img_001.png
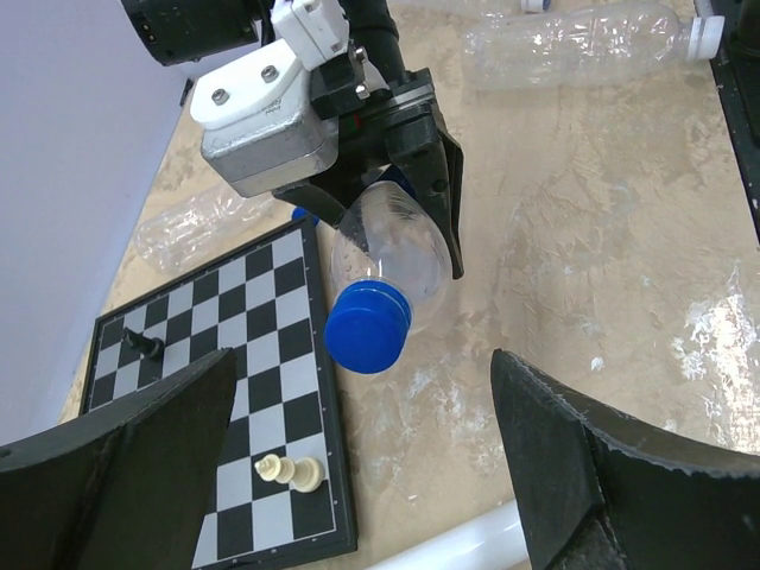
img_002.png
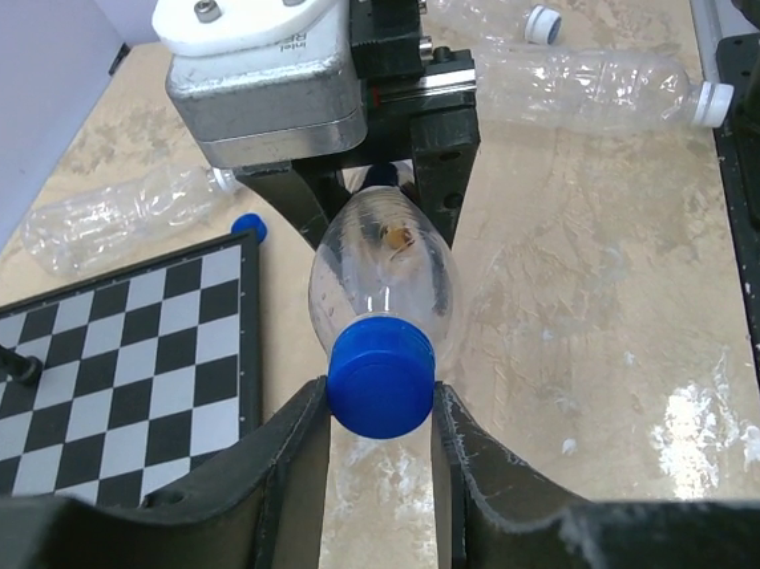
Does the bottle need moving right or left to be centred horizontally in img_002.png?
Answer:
right
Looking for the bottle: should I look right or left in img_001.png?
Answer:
right
